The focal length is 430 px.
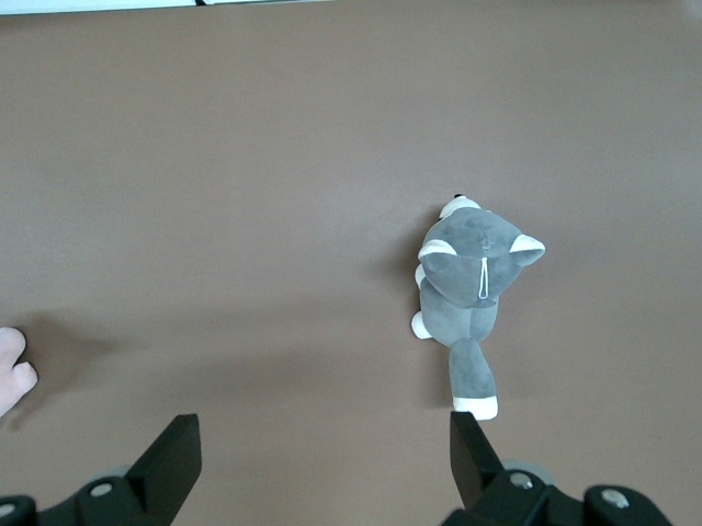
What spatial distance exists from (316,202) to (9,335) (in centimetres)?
45.9

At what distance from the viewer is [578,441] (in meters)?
0.628

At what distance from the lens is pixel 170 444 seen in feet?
0.412

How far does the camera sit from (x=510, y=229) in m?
0.470

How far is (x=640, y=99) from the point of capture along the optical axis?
0.610 meters

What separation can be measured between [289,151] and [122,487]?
0.540 m

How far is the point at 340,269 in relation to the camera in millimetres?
608

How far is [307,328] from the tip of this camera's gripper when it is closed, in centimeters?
45.1

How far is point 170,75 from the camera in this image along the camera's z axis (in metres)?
0.591

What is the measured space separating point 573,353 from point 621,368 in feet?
0.256

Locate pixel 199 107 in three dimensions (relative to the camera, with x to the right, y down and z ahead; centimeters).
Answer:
(-21.7, -22.1, 59.3)

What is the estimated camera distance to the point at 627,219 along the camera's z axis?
0.617m

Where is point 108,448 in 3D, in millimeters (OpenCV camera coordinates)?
(-356, 267, 609)

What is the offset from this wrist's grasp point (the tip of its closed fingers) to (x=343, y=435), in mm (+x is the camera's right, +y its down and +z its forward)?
(-4, 190, 455)

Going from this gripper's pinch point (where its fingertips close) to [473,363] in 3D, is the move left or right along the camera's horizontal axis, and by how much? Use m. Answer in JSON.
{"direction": "right", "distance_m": 0.157}

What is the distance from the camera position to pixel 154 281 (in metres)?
0.601

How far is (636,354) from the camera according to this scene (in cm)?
62.6

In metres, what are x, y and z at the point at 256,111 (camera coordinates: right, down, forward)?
(-0.137, -0.216, 0.596)

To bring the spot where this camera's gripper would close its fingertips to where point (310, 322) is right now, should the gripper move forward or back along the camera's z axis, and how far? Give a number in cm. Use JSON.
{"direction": "forward", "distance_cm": 44.7}

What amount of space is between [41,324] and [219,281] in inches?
10.33

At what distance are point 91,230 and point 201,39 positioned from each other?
0.310 m

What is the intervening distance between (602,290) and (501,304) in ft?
0.499
